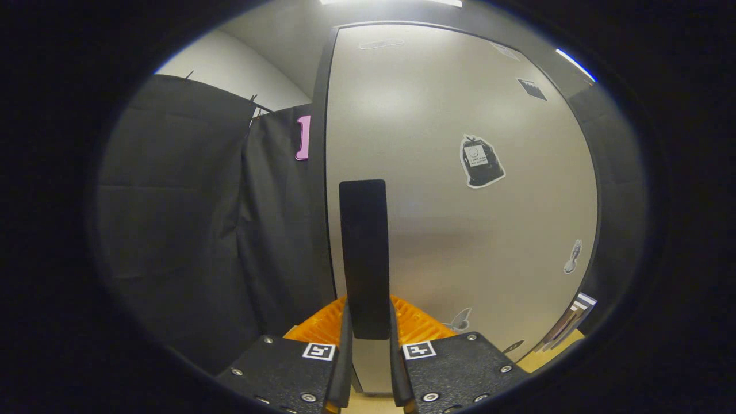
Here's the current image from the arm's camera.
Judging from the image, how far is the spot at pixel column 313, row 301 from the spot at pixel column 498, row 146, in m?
0.937 m
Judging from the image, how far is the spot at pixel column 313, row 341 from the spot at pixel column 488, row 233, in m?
0.172 m
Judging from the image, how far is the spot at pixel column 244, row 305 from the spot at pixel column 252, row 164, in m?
0.840 m
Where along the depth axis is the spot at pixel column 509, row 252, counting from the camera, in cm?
I'd say 15.3 cm.
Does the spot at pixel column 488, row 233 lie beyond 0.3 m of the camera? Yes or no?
No
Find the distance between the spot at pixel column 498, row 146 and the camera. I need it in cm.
14.9 cm.
